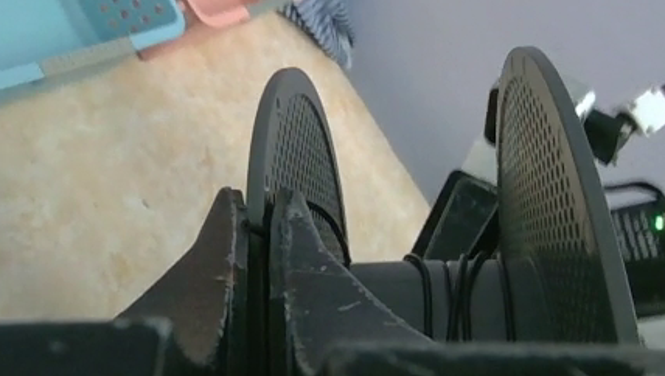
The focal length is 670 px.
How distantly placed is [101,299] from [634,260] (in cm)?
32.3

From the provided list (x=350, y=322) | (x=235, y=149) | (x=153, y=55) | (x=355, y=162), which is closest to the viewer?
(x=350, y=322)

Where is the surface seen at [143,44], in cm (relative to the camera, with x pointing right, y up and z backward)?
(-13.0, 9.9, -44.6)

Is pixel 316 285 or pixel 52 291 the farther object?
pixel 52 291

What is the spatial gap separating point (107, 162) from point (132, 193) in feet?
0.099

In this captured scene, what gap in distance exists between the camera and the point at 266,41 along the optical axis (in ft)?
2.344

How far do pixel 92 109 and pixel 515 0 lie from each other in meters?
0.501

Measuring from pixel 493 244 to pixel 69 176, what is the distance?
0.980ft

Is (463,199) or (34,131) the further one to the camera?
(34,131)

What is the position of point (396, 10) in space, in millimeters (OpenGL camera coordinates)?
(79, 221, -830)

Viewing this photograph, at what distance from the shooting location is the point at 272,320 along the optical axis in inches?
3.36

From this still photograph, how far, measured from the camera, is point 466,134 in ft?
2.843

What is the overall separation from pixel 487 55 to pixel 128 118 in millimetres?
463

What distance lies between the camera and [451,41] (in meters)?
0.822

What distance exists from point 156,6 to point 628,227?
349mm

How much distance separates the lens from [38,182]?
44.1 centimetres

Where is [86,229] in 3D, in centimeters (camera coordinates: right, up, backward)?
(-17.2, -2.9, -45.8)

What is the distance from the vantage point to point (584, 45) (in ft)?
2.507

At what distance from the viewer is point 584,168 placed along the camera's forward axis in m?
0.146

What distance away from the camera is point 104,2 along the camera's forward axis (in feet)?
1.667

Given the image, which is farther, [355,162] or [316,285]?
[355,162]

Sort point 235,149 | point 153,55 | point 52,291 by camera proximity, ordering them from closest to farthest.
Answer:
point 52,291
point 153,55
point 235,149

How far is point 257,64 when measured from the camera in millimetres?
686
